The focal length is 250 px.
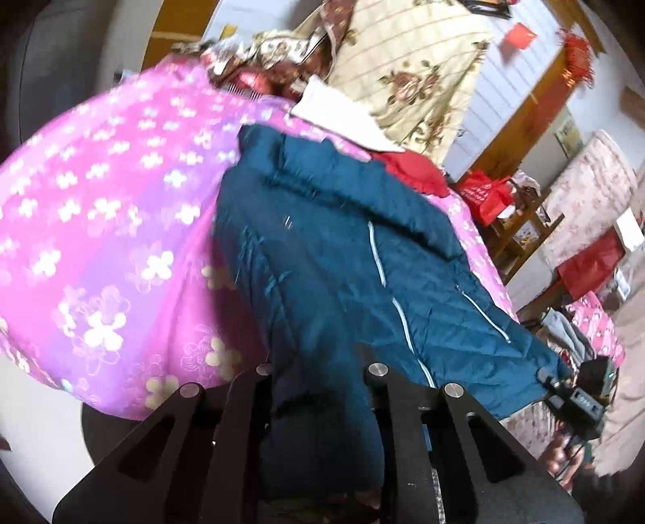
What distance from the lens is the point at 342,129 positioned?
2.541 feet

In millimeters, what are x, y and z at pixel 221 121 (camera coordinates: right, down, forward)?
(-238, -348, 503)

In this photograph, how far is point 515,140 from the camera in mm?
1123

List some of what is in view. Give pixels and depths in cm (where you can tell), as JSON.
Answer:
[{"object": "cream flowered quilt", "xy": [423, 73], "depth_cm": 82.9}, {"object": "wooden shelf", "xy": [520, 226], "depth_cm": 110.5}, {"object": "pink flowered bedspread", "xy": [105, 226]}, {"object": "dark teal padded jacket", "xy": [343, 258], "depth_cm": 33.8}]

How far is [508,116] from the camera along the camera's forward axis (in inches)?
40.56

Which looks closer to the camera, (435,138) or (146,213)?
(146,213)

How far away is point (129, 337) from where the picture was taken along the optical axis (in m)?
0.177

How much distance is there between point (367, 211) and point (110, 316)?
0.419m

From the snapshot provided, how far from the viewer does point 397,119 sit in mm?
1055

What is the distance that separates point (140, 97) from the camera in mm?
408

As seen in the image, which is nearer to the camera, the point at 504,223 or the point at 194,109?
the point at 194,109

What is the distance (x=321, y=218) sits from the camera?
37.7 centimetres

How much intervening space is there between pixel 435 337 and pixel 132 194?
1.552 feet

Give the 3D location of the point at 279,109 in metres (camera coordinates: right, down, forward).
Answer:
(-0.136, -0.525, 0.725)

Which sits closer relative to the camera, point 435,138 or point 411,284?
point 411,284

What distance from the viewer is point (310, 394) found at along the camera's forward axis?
0.071 m

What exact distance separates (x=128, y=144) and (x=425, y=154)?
3.883 feet

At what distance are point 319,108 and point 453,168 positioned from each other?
1.099 metres
